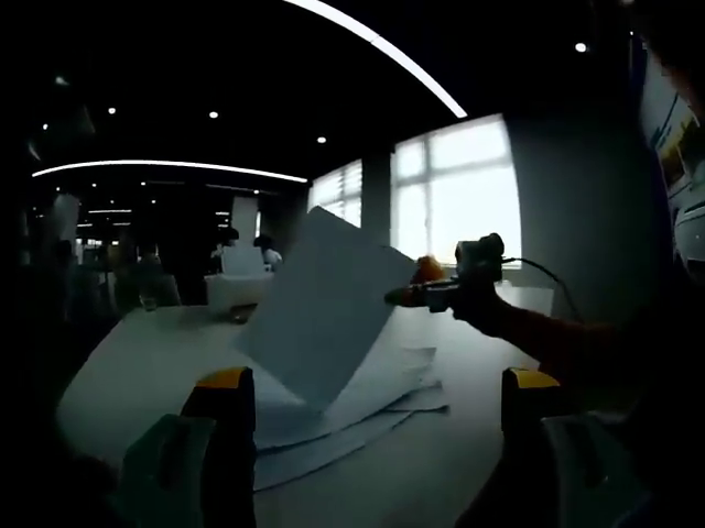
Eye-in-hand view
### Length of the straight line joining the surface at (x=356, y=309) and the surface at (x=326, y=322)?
Approximately 0.05 m.

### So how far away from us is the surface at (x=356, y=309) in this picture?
0.35 m.

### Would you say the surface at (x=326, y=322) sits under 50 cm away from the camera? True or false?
true

